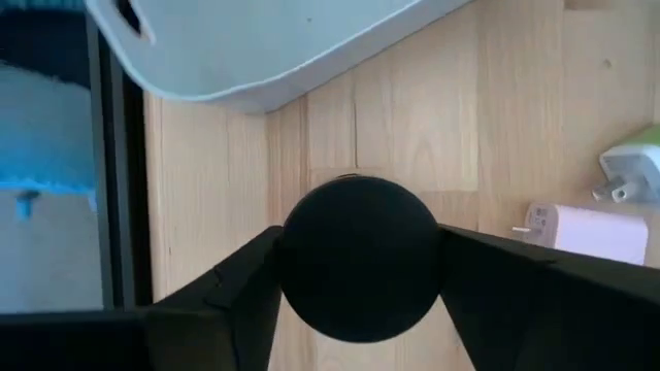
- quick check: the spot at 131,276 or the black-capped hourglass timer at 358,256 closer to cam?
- The black-capped hourglass timer at 358,256
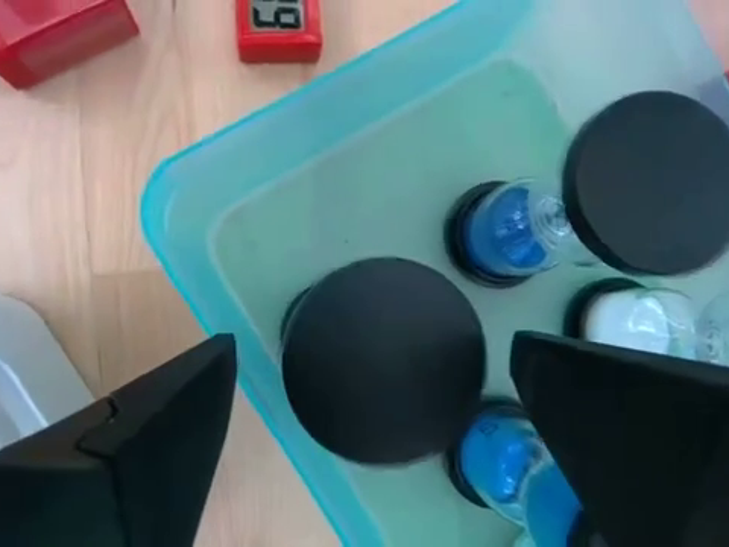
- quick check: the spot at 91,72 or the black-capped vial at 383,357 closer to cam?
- The black-capped vial at 383,357
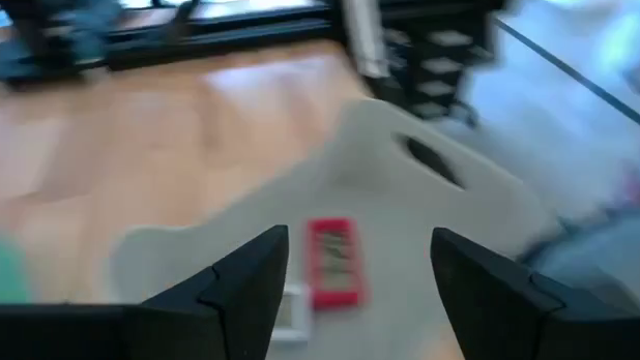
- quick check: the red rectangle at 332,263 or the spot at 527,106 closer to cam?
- The red rectangle at 332,263
